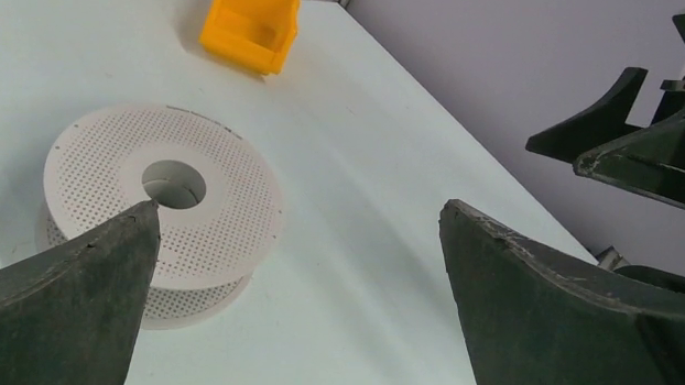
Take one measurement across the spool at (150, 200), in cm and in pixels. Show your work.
Physical size ≈ 19.1 cm
Edges: (62, 133), (249, 275)
Size in the image = √((249 − 62)² + (275 − 133)²) = 235 px
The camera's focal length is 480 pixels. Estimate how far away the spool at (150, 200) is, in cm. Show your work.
Distance from the camera = focal length × physical size / size in the image = 480 × 19.1 / 235 = 39.0 cm
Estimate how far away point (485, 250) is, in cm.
11.2
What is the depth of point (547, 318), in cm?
8.3
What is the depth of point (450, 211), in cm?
13.8
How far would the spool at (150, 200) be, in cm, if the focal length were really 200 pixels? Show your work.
Distance from the camera = focal length × physical size / size in the image = 200 × 19.1 / 235 = 16.3 cm
